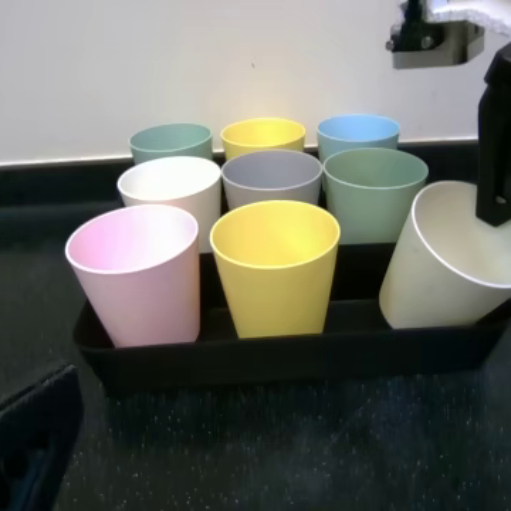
Splitting the photo down the middle, which half would be wrong to throw away if the white cup located at x=169, y=185 is needed, right or left?
A: left
B: right
Answer:
A
If an object at the centre and the white cup located at x=169, y=185 were listed from left to right, would the white cup located at x=169, y=185 be listed before or after the centre object?
A: before
B: after
Answer:
A
If a portrait-mode effect kept the foreground crisp and blurred the background, which of the pink cup located at x=134, y=270 or the white cup located at x=169, y=185 would end up blurrier?
A: the white cup
B: the pink cup
Answer:
A
